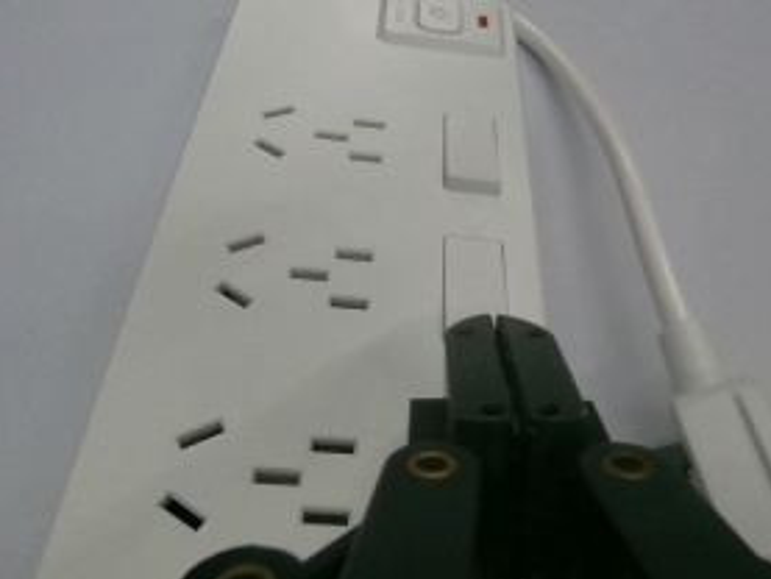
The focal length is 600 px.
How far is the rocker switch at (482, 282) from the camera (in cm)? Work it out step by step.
Real span ≈ 1.4 cm
Opposite edges: (443, 282), (505, 282)
Apparent span = 505 - 443 = 62 px
Distance from the camera = focal length * real span / apparent span = 600 * 1.4 / 62 = 13.5 cm
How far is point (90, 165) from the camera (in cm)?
16.7
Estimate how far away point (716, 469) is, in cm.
10.8
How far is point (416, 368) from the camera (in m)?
0.12
